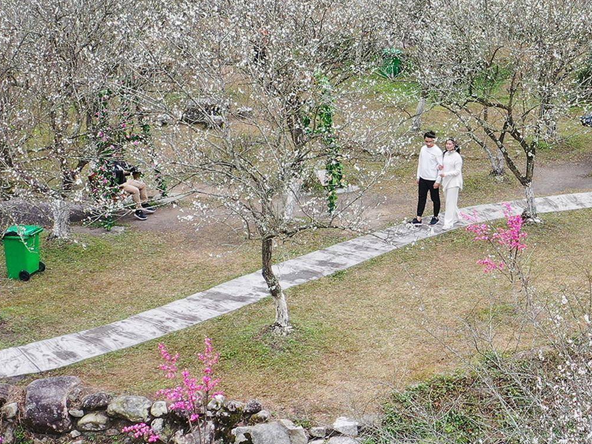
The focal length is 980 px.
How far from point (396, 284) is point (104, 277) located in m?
5.99

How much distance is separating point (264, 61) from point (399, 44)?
886 cm

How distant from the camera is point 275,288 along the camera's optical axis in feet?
54.9

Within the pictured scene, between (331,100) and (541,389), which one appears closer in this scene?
(541,389)

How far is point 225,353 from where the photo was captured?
16502mm

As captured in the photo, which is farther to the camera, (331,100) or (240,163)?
(331,100)

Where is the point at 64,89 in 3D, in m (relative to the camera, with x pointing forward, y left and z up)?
(20.69, 4.60, 2.69)

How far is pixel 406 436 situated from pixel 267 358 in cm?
325

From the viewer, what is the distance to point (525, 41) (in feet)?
68.0

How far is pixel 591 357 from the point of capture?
41.2 ft

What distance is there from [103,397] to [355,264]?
6136 millimetres

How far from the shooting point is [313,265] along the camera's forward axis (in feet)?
65.0

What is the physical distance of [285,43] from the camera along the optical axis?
55.5 feet

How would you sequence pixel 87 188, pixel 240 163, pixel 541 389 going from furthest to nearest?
pixel 87 188 → pixel 240 163 → pixel 541 389

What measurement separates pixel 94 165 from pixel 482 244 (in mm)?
8397

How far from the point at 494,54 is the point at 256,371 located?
10.5 m

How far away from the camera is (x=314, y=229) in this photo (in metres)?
20.7

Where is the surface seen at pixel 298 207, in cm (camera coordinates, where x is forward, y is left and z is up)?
(2178, -8, 31)

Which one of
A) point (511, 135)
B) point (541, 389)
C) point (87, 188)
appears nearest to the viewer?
point (541, 389)

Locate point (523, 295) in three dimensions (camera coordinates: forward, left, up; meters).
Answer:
(16.89, -4.01, -1.30)

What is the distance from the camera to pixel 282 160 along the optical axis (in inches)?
658

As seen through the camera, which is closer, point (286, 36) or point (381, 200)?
point (286, 36)

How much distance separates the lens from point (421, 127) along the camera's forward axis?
2780 centimetres
